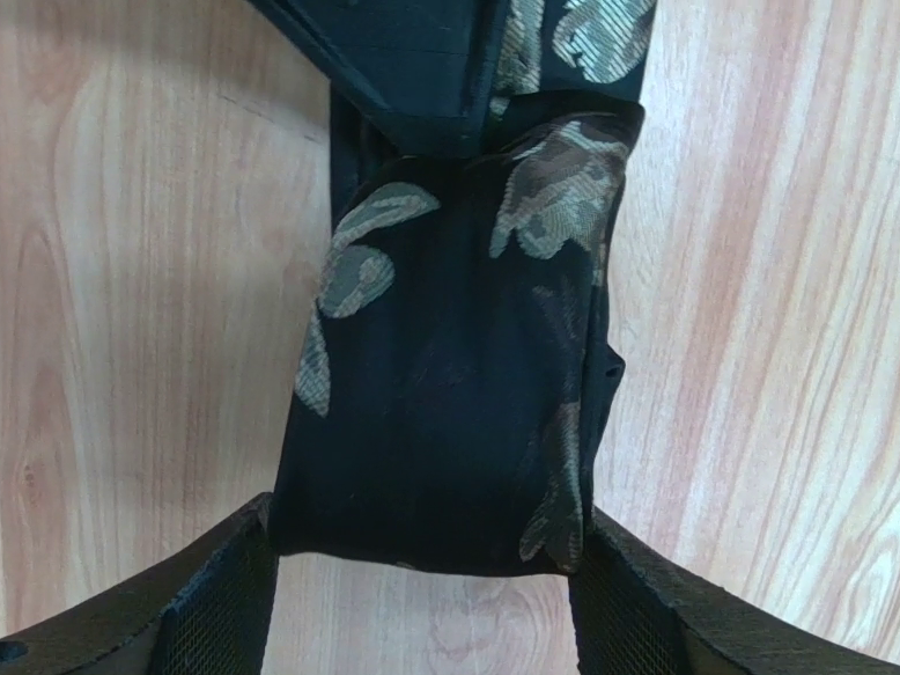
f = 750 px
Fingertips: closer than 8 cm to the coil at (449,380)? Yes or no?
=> yes
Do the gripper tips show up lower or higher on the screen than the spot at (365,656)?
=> higher
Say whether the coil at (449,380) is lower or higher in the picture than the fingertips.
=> higher
